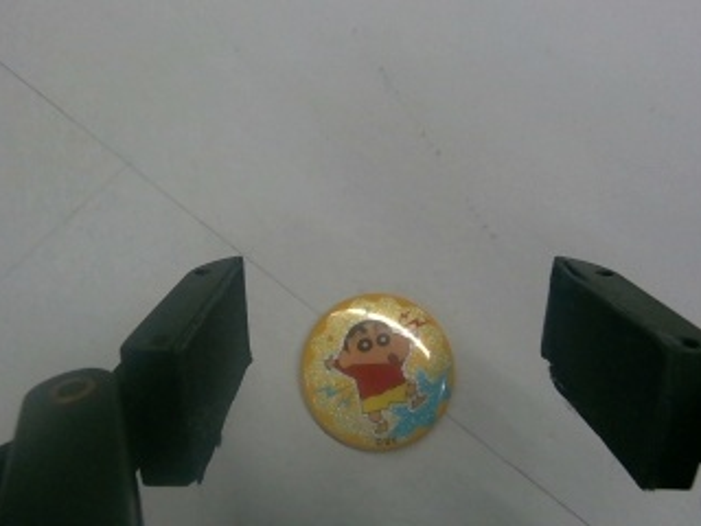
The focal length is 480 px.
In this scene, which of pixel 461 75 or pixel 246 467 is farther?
pixel 461 75

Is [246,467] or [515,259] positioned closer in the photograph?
[246,467]

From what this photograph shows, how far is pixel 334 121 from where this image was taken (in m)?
0.172

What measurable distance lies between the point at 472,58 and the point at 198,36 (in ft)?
0.346

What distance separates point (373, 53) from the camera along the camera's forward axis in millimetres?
181

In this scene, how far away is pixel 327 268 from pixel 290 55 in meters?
0.086

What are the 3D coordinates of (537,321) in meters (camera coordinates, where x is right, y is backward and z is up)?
(0.059, -0.149, -0.018)

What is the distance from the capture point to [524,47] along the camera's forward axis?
7.21 inches

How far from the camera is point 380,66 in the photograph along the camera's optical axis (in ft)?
0.588

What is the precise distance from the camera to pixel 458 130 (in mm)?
171

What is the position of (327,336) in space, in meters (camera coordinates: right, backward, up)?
(-0.007, -0.141, -0.022)

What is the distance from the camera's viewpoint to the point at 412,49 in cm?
18.2

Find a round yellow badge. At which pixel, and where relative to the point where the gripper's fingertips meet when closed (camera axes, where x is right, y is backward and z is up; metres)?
(380, 369), offset (-0.001, -0.024, -0.024)

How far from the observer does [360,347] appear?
13.9 centimetres

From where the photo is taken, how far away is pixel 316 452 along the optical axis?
5.36 inches

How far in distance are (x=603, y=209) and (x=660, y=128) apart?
0.043 m

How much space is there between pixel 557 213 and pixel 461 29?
0.083 metres
